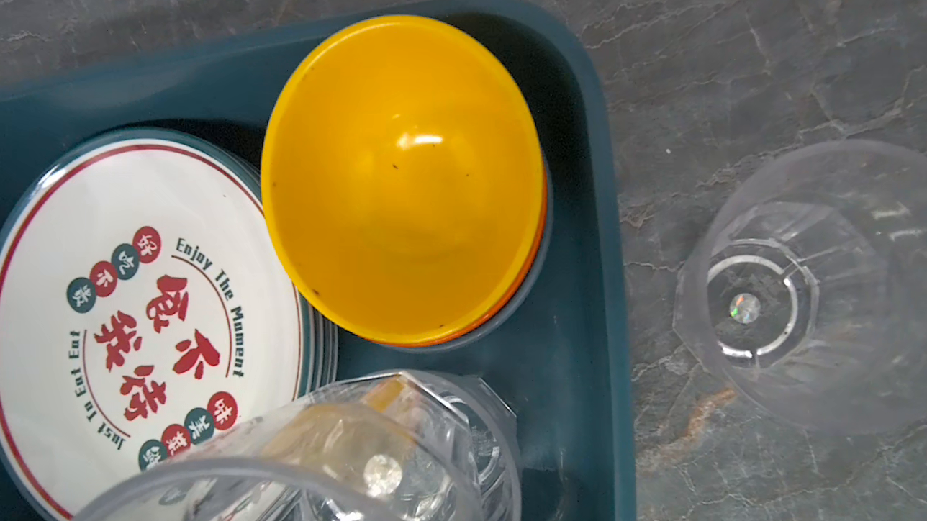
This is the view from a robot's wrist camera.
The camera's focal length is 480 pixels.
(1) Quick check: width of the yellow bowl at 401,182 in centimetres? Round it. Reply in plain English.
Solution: From the image, the width of the yellow bowl at 401,182 is estimated at 11 centimetres.
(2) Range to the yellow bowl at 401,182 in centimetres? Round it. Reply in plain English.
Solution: The yellow bowl at 401,182 is at a depth of 21 centimetres.
